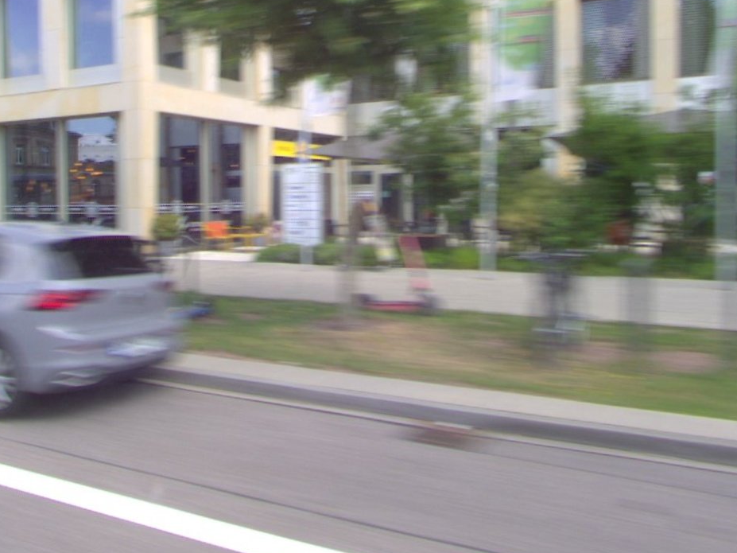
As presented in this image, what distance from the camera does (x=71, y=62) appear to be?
64.3 ft

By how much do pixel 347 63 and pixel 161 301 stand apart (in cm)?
401

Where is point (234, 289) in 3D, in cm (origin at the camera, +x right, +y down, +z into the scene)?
(-221, 20, 1269)

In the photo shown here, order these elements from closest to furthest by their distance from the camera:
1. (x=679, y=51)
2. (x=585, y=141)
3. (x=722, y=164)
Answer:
(x=722, y=164), (x=585, y=141), (x=679, y=51)

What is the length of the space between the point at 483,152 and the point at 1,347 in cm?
1200

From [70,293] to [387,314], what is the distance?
539 centimetres

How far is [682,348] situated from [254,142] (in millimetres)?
16628

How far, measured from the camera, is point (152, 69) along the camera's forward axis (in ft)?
60.7

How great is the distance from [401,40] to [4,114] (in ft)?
50.8

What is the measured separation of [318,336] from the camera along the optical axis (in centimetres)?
894

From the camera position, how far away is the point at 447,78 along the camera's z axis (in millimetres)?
8911

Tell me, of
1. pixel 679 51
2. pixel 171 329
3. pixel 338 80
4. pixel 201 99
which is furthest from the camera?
pixel 679 51

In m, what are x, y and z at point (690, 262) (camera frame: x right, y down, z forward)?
(5.53, -0.26, 14.38)

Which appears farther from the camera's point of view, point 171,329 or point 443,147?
point 443,147

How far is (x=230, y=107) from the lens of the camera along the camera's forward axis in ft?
70.9

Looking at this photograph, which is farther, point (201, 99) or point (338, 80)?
point (201, 99)

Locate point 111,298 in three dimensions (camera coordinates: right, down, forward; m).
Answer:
(-1.98, 0.17, 5.86)

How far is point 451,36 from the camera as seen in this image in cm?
877

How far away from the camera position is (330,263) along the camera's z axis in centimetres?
1638

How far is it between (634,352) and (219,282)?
771 centimetres

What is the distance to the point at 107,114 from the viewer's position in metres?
19.1

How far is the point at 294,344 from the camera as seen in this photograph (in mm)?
8578

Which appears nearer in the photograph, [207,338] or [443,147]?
[207,338]
